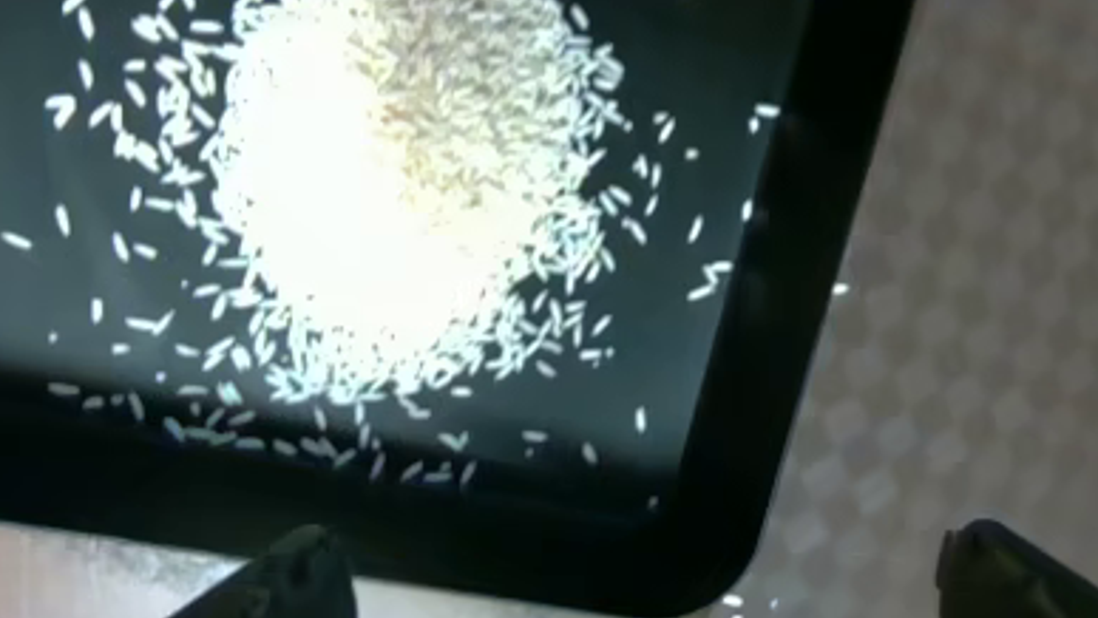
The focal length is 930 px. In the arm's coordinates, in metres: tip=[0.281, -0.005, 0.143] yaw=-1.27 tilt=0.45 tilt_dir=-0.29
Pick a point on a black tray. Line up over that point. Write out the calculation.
Black tray: pixel (622, 534)
Spot straight below the gripper: (484, 328)
Offset right in the picture: about 0.038 m
Offset up in the picture: about -0.058 m
Picture right, in the arm's axes = (cos(yaw), sin(yaw)) = (cos(-1.27), sin(-1.27)) = (0.296, -0.955)
Picture up, in the arm's axes = (-sin(yaw), cos(yaw)) = (0.955, 0.296)
Move = offset right * picture right + offset up * picture up = 0.038 * (0.296, -0.955) + (-0.058) * (0.955, 0.296) = (-0.044, -0.053) m
Target = tip + move = (0.281, -0.005) + (-0.044, -0.053) = (0.237, -0.058) m
Length of the move = sqrt((-0.044)^2 + (-0.053)^2) = 0.069 m
Lined up before moving (within 0.02 m)? 0.069 >= 0.02, so no
